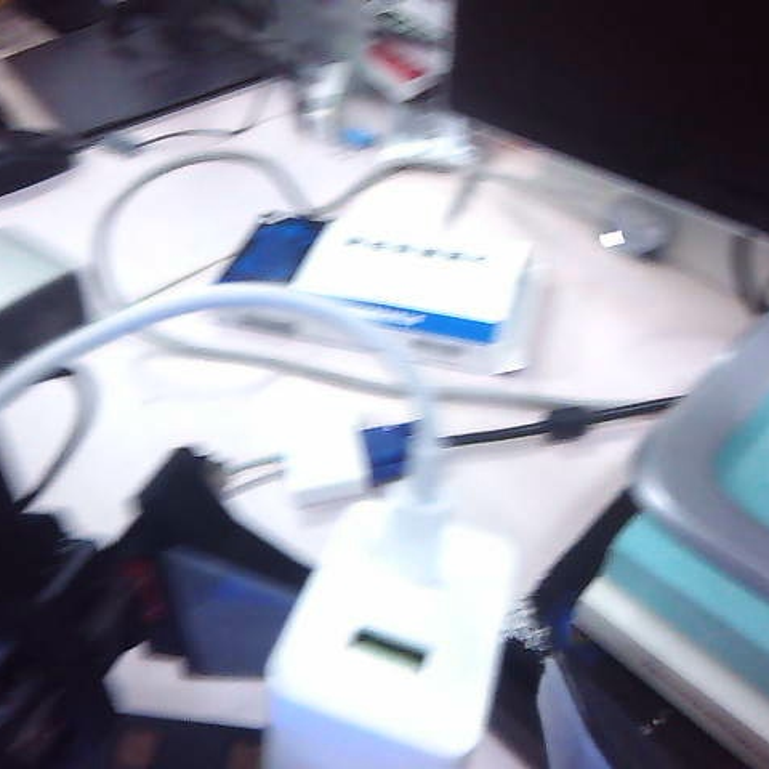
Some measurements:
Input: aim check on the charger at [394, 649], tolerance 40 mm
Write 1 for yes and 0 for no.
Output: 1
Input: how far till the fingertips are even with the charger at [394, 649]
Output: Measured along the approach axis, the fingertips are short of the charger at [394, 649] by 15 mm.
